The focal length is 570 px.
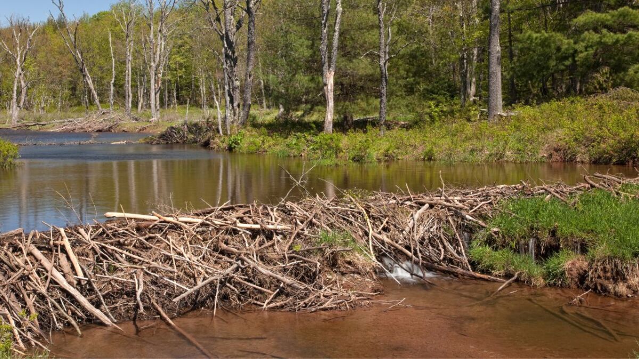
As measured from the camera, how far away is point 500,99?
28281mm

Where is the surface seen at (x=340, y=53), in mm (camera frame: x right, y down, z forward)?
(1168, -7190, 32625)

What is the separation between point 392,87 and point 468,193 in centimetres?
2297

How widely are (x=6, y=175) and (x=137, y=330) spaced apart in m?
16.4

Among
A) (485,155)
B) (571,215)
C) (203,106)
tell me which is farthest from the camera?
(203,106)

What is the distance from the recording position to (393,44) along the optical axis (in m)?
32.5

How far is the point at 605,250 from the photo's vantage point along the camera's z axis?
798 cm

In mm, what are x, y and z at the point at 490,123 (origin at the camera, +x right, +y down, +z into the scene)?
(7988, -2609, 26719)

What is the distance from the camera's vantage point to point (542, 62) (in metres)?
28.3

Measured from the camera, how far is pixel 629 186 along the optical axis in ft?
34.0

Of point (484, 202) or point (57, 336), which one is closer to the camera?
point (57, 336)

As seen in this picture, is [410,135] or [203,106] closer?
[410,135]

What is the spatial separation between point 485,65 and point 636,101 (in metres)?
15.1

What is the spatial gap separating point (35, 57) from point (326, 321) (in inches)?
3302

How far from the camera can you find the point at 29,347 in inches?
246

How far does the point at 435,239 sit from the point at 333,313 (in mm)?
2669

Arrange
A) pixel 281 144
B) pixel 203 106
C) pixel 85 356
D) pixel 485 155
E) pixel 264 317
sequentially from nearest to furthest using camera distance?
pixel 85 356, pixel 264 317, pixel 485 155, pixel 281 144, pixel 203 106

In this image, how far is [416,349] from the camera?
6320 millimetres

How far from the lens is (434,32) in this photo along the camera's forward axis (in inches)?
1501

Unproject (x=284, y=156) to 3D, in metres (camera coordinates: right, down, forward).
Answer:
(-1.68, -1.10, 27.53)

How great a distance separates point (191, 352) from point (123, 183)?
521 inches

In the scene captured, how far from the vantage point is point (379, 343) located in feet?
21.3

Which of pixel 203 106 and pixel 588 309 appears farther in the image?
pixel 203 106
